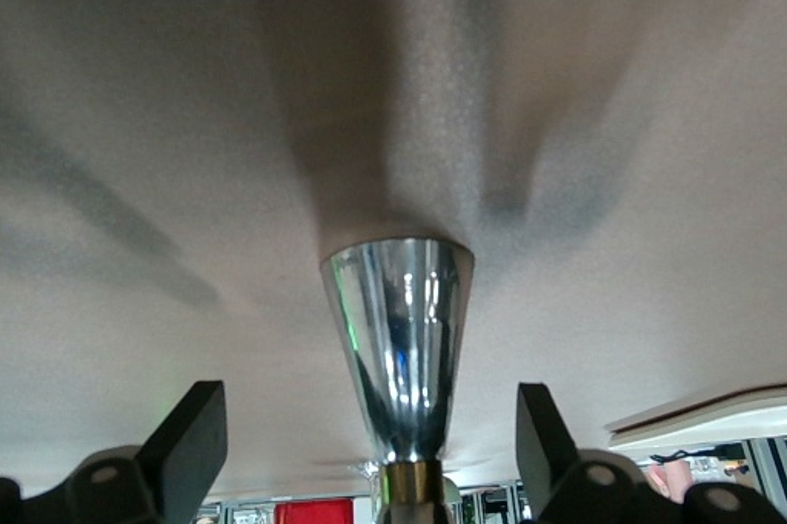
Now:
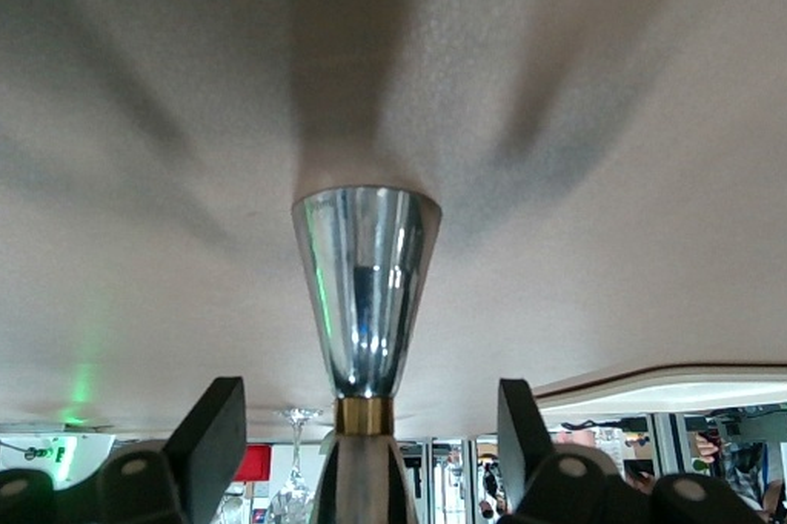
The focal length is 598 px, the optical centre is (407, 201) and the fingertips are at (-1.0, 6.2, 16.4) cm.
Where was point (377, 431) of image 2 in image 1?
[425, 498]
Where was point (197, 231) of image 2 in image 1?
[231, 299]
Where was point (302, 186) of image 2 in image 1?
[325, 245]
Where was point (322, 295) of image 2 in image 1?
[356, 354]
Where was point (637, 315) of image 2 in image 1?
[708, 340]
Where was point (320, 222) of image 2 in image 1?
[348, 279]
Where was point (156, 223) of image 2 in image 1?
[189, 296]
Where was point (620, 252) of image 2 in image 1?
[674, 278]
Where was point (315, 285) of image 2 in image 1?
[349, 344]
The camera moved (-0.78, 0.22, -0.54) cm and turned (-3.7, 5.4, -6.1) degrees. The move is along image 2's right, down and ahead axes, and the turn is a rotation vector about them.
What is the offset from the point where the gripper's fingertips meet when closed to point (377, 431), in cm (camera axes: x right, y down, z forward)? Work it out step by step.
Match in image 1: (425, 498)
Lens distortion: small
Without the rotation = (425, 498) rotated by (3.7, -5.4, 6.1) degrees = (340, 450)
Shift in x = 340 - 377 = -37 px
Pixels from centre = 340 - 407 = -67 px
Depth = (focal length · move right - pixels from centre · move ahead) / shift = (598 · (-0.78) - (-67) · (-0.54)) / (-37) = (-466.44 - 36.18) / (-37) = -502.62 / (-37) = 13.6 cm
Right of the camera = (x - centre x) · depth / focal length = (377 - 407) · 13.6 / 598 = -0.7 cm
Down from the camera = (y - centre y) · depth / focal length = (431 - 201) · 13.6 / 598 = 5.2 cm
Offset = (right, down, depth) - fingertips = (-0.7, 5.2, 13.6) - (-1.0, 6.2, 16.4) = (0.3, -1.0, -2.8) cm
Between the fingers? maybe
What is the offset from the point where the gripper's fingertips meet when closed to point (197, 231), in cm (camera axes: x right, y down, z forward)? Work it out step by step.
Match in image 1: (231, 299)
Lens distortion: small
Without the rotation = (231, 299) rotated by (3.7, -5.4, 6.1) degrees = (162, 240)
Shift in x = 162 - 197 = -35 px
Pixels from centre = 162 - 407 = -245 px
Depth = (focal length · move right - pixels from centre · move ahead) / shift = (598 · (-0.78) - (-245) · (-0.54)) / (-35) = (-466.44 - 132.3) / (-35) = -598.74 / (-35) = 17.1 cm
Right of the camera = (x - centre x) · depth / focal length = (197 - 407) · 17.1 / 598 = -6.0 cm
Down from the camera = (y - centre y) · depth / focal length = (231 - 201) · 17.1 / 598 = 0.9 cm
Offset = (right, down, depth) - fingertips = (-6.0, 0.9, 17.1) - (-1.0, 6.2, 16.4) = (-5.0, -5.3, 0.7) cm
Between the fingers? no
